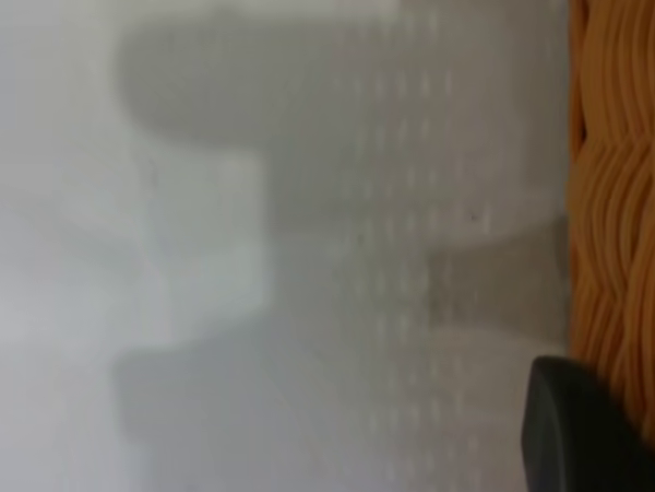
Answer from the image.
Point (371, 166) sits 17.3 cm from the camera.
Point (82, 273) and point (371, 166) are 7.9 cm apart.
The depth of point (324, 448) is 18.4 cm.
